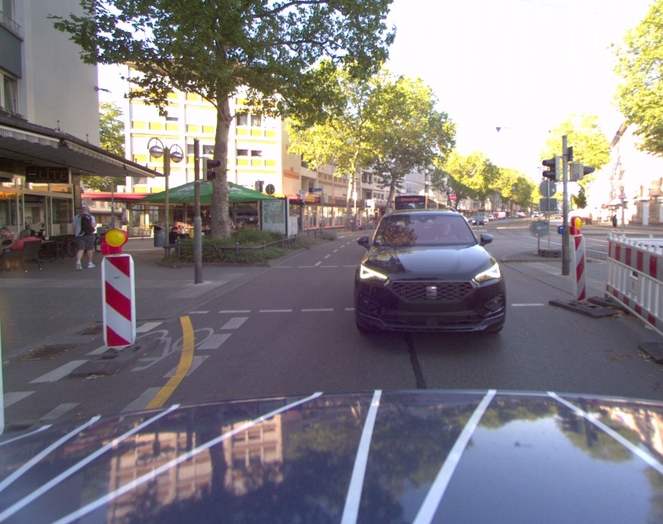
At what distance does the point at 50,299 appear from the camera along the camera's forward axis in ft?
26.3

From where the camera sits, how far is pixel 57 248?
13561mm

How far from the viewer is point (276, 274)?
1023 centimetres

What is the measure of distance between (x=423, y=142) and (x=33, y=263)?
34.5 metres

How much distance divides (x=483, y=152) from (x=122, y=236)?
230ft

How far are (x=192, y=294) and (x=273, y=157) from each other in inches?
1054

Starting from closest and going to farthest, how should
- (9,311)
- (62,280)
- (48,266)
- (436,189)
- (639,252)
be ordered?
(639,252) < (9,311) < (62,280) < (48,266) < (436,189)

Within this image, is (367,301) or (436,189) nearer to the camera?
(367,301)

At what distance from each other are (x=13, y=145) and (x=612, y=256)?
555 inches

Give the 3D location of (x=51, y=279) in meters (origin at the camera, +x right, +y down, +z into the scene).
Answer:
(-7.29, 0.39, 10.22)

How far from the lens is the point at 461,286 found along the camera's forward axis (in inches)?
137

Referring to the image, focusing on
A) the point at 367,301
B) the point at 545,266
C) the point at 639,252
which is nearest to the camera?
the point at 367,301

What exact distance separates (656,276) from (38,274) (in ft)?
45.9

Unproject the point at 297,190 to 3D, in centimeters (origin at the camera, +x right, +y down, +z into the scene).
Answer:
(-335, -769, 3619)

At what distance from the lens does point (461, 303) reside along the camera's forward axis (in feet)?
11.1

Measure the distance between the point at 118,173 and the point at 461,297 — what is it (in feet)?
56.8

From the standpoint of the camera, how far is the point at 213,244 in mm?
12496

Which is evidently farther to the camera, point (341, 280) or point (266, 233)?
point (266, 233)

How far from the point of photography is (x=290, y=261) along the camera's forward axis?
41.6 feet

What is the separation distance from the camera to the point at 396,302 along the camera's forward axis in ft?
11.6

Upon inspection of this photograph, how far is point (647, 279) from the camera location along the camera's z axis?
360cm

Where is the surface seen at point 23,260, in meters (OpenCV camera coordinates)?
(-8.32, -0.12, 10.66)

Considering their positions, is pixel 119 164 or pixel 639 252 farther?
pixel 119 164
